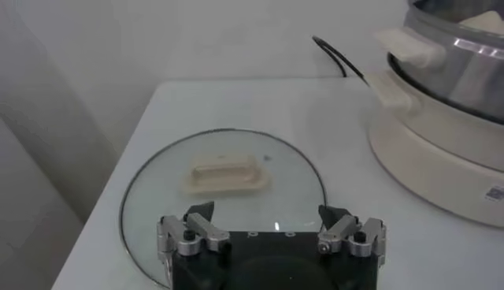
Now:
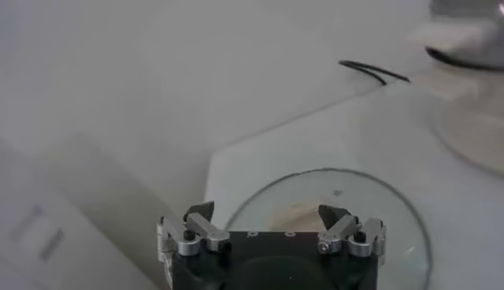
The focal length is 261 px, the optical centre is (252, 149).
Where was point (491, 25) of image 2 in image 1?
[442, 51]
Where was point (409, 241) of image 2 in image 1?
[309, 215]
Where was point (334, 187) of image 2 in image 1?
[265, 153]
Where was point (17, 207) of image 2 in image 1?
out of view
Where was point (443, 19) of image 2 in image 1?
[411, 30]
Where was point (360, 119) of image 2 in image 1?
[311, 100]
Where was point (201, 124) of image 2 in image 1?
[155, 47]
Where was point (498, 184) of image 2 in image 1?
[393, 189]
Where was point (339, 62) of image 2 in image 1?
[313, 38]
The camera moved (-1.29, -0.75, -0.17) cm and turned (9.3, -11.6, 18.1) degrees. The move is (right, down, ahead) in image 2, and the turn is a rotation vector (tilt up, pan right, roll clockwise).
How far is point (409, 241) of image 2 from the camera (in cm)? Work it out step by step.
Same point in image 1: (309, 215)
Lens distortion: small
Corrected for the turn = (309, 215) rotated by (-9.3, 11.6, -18.1) degrees = (400, 236)
Parallax in x = 400 - 409 = -9 px, too small to triangulate
Depth by eye ~ 28.9 cm
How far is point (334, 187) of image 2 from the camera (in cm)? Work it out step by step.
Same point in image 1: (265, 153)
Lens distortion: small
Corrected for the turn = (265, 153) rotated by (-9.3, 11.6, -18.1) degrees = (327, 183)
Parallax in x = 327 - 334 = -7 px, too small to triangulate
Depth by eye ~ 39.5 cm
